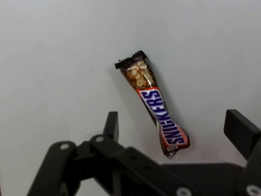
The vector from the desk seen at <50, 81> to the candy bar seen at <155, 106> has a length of 12.8 centimeters.
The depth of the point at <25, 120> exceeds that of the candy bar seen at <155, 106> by 4.8 centimeters.
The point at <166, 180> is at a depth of 7.5 centimeters.
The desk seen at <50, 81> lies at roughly 23.9 centimeters from the camera.
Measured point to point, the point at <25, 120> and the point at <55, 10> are 13.9 centimeters apart.
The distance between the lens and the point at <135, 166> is 8.6 centimeters.
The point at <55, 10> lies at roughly 21.3 centimeters from the camera.
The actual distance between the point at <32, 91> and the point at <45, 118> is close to 3.7 centimeters.
